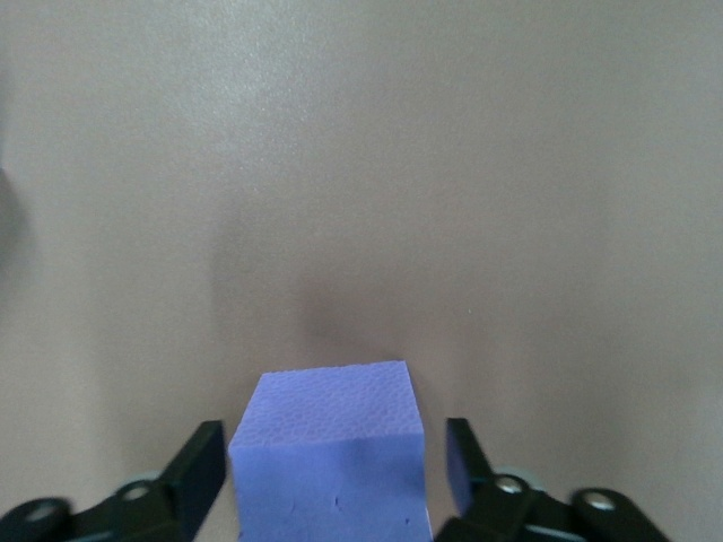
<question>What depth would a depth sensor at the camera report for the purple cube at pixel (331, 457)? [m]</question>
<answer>0.124</answer>
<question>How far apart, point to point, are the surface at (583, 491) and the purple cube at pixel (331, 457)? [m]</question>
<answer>0.065</answer>
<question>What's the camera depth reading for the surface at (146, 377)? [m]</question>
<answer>0.183</answer>
